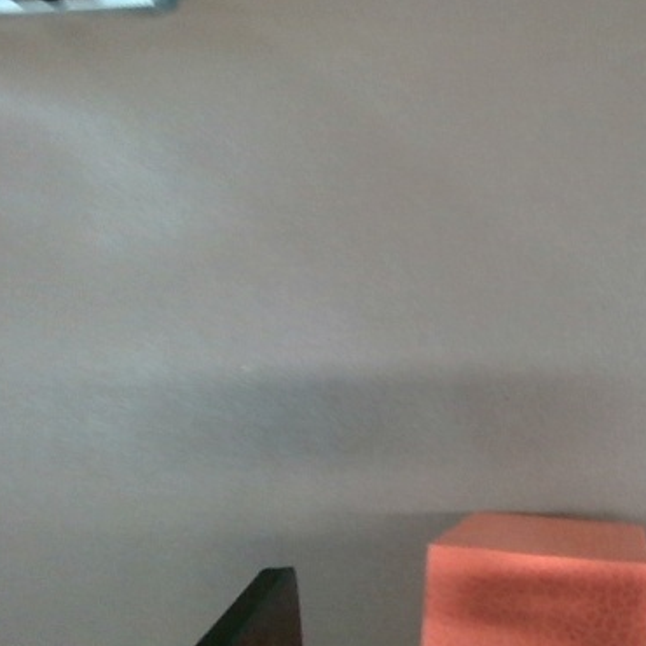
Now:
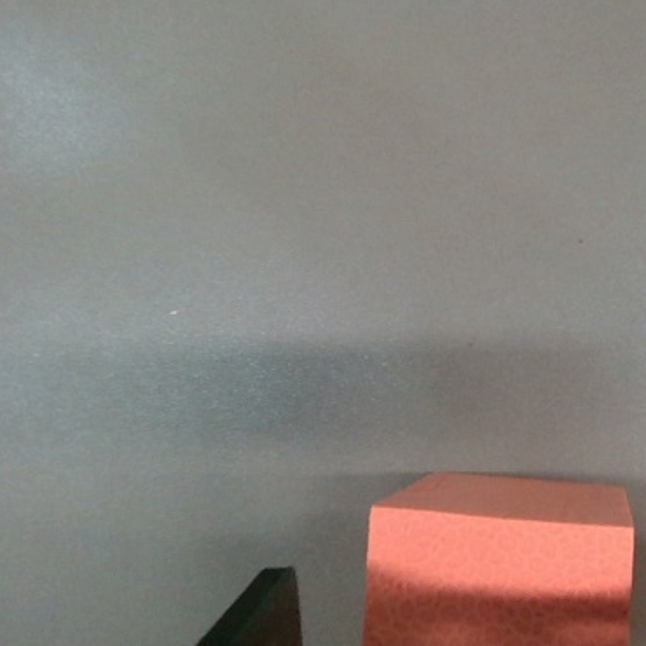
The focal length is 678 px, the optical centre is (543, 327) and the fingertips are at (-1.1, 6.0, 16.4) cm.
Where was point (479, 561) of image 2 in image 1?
[521, 592]
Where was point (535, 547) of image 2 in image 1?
[569, 581]
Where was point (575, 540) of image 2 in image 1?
[603, 575]
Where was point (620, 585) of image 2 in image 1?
[642, 614]
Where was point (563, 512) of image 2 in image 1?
[591, 550]
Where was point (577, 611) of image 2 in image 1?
[605, 636]
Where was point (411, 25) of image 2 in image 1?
[451, 116]
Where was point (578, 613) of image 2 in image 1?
[606, 637]
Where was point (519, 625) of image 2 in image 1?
out of view
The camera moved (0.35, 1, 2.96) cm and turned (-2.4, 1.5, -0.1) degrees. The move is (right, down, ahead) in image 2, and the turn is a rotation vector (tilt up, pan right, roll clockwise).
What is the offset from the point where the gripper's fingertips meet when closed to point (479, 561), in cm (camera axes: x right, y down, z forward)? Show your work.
In image 1: (521, 592)
Lens distortion: small
With the camera's turn undone = (521, 592) rotated by (2.4, -1.5, 0.1) degrees = (503, 560)
Parallax in x = 503 - 479 = 24 px
Pixels from centre = 503 - 543 = -40 px
Depth = (focal length × move right - pixels from centre × move ahead) / parallax = (678 × 0.35 - (-40) × 2.96) / 24 = (237.3 - (-118.4)) / 24 = 355.7 / 24 = 14.8 cm
Right of the camera = (x - centre x) × depth / focal length = (479 - 543) × 14.8 / 678 = -1.4 cm
Down from the camera = (y - centre y) × depth / focal length = (561 - 327) × 14.8 / 678 = 5.1 cm
From the fingertips = (right, down, depth) - fingertips = (-1.4, 5.1, 14.8) - (-1.1, 6.0, 16.4) = (-0.3, -0.9, -1.6) cm
If I closed now, would that point be between the fingertips? maybe
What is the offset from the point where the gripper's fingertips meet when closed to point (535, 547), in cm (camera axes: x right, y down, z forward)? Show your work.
In image 1: (569, 581)
Lens distortion: small, but the parallax is too slight for a reliable depth
Depth ≈ 14.8 cm
Right of the camera = (x - centre x) × depth / focal length = (535 - 543) × 14.8 / 678 = -0.2 cm
Down from the camera = (y - centre y) × depth / focal length = (547 - 327) × 14.8 / 678 = 4.8 cm
From the fingertips = (right, down, depth) - fingertips = (-0.2, 4.8, 14.8) - (-1.1, 6.0, 16.4) = (0.9, -1.2, -1.6) cm
If I closed now, would that point be between the fingertips? maybe
